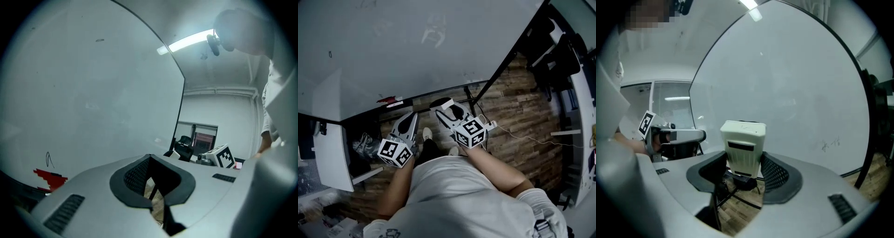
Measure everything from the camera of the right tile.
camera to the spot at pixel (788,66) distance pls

That's 164 millimeters.

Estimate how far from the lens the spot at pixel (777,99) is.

Depth: 206 millimeters.

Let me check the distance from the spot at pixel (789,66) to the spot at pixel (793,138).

roughly 231 millimeters

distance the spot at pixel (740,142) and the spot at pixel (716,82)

It's about 394 millimeters.

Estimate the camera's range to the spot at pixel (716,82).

Roughly 360 millimeters from the viewpoint.

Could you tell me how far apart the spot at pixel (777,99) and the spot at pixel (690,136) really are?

~250 millimeters

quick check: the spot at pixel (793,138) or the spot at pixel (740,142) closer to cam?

The spot at pixel (740,142) is closer.

